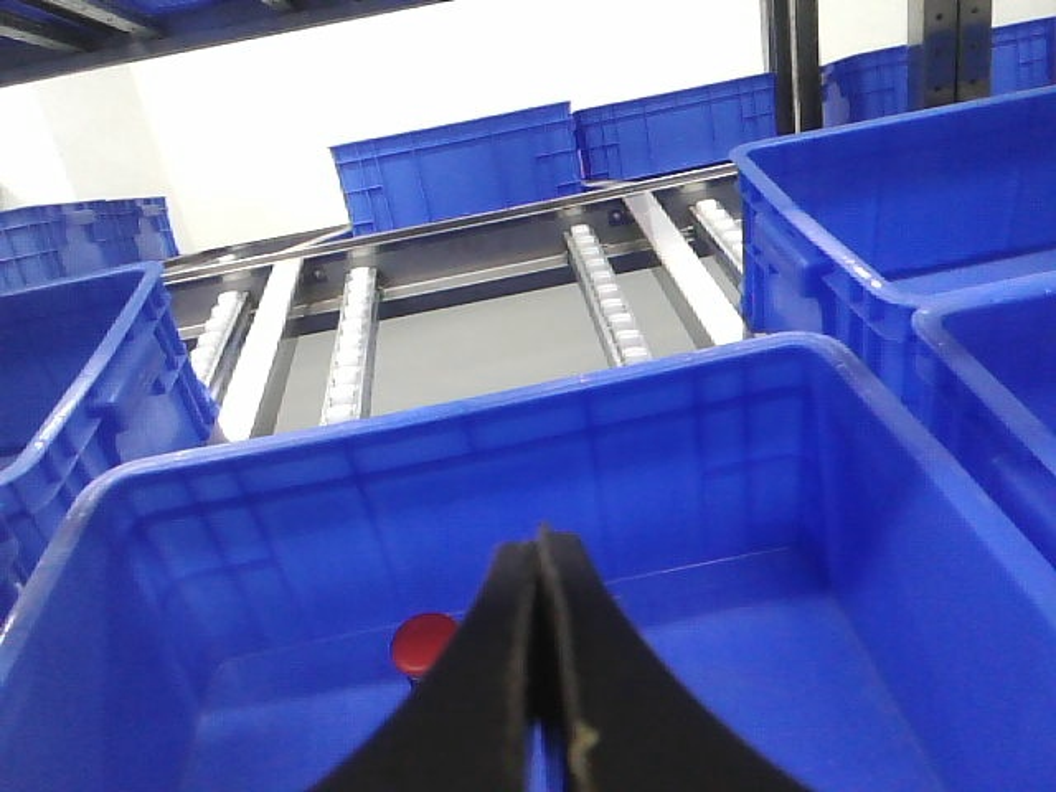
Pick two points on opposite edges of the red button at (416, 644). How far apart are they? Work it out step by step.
True size ≈ 3.5 cm
Edge pixels: (399, 668), (439, 613)
Apparent size = √((439 - 399)² + (668 - 613)²) = 68 px
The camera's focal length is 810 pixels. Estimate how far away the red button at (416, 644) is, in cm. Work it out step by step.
Distance from the camera = focal length × true size / apparent size = 810 × 3.5 / 68 = 41.7 cm
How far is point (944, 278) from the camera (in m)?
0.817
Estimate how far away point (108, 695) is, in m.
0.416
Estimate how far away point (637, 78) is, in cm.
212.0
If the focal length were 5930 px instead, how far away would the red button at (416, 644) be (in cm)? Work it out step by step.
Distance from the camera = focal length × true size / apparent size = 5930 × 3.5 / 68 = 305.2 cm
